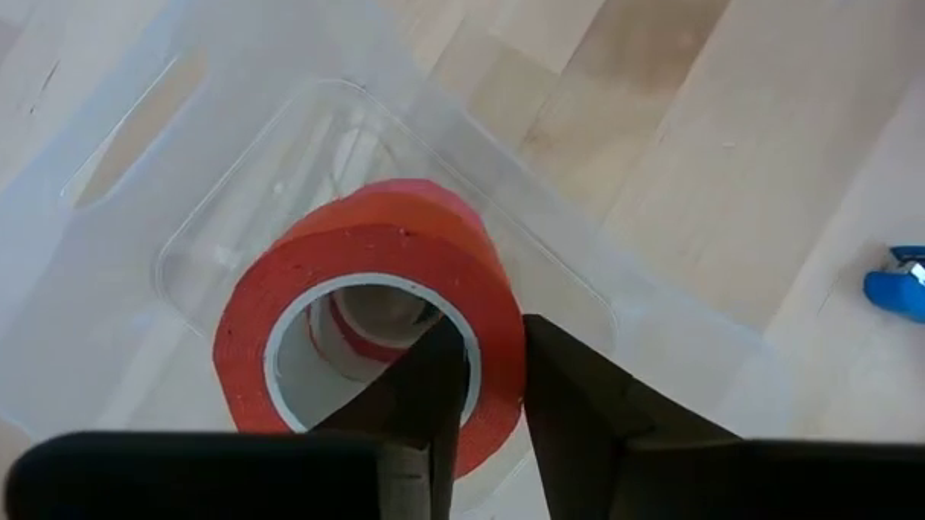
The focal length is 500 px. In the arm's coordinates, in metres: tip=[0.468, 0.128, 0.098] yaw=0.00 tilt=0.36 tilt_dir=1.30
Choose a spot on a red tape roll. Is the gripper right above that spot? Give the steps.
Red tape roll: at (396, 232)
Going straight down, the gripper lands at: (488, 336)
Gap right in the image ~ -0.020 m
Gap up in the image ~ 0.022 m
Image right, in the arm's axes = (cos(yaw), sin(yaw)) = (cos(0.00), sin(0.00)) = (1.000, 0.000)
Image up, in the arm's axes = (-sin(yaw), cos(yaw)) = (0.000, 1.000)
Move = gap right * image right + gap up * image up = -0.020 * (1.000, 0.000) + 0.022 * (0.000, 1.000) = (-0.020, 0.022) m
Goal = tip + move = (0.468, 0.128) + (-0.020, 0.022) = (0.448, 0.150) m
Length of the move = sqrt((-0.020)**2 + 0.022**2) = 0.030 m
Lined up (within 0.02 m)? 0.030 >= 0.02, so no
